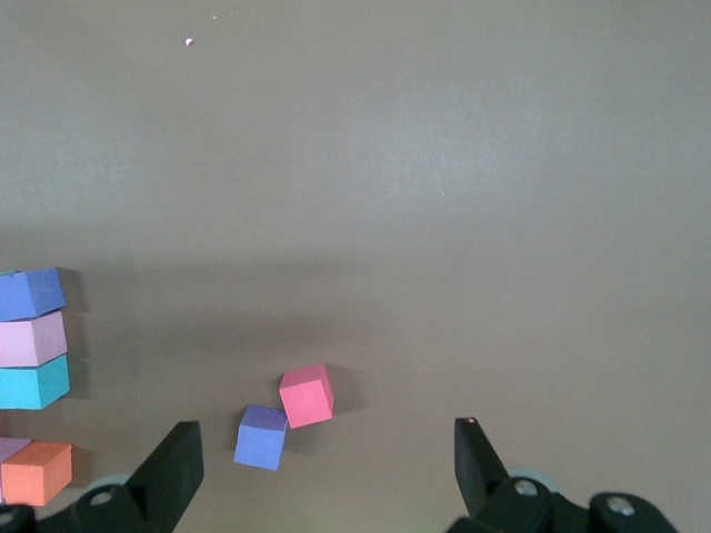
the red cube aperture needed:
6.7 centimetres
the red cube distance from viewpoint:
57.9 centimetres
